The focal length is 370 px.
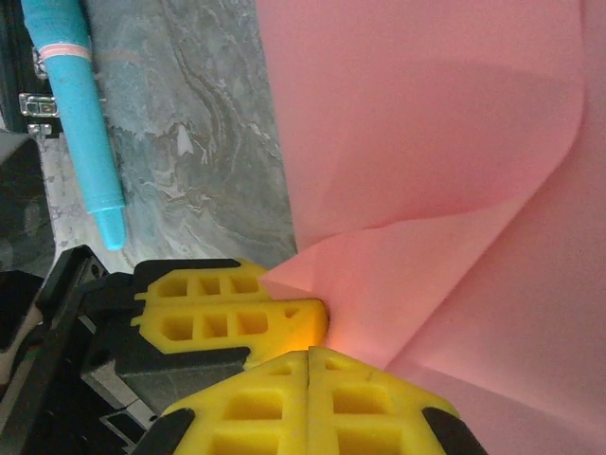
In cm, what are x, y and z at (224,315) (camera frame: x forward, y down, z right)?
(12.4, 2.9, -2.7)

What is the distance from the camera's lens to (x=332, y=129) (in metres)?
0.123

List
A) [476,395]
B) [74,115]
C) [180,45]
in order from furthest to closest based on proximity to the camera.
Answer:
1. [74,115]
2. [180,45]
3. [476,395]

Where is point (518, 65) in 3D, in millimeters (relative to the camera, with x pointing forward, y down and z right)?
(79, -35, 46)

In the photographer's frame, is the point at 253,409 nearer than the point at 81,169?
Yes

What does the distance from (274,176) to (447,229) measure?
79 millimetres

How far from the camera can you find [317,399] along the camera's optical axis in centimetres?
6.6

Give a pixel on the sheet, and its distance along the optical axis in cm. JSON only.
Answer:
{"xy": [426, 142], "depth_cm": 9.8}

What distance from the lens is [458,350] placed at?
0.334 feet

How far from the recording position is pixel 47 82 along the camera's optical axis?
398mm

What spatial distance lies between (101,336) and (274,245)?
0.074 m

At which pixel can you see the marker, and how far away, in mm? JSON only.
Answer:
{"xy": [80, 114], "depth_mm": 309}

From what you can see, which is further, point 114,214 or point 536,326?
point 114,214

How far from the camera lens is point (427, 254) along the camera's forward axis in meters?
0.103

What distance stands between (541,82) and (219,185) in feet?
0.490

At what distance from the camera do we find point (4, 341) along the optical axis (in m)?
0.111

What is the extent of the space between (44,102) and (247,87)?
1.235ft

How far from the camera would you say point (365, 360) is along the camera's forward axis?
12.7cm

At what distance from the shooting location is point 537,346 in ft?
0.283
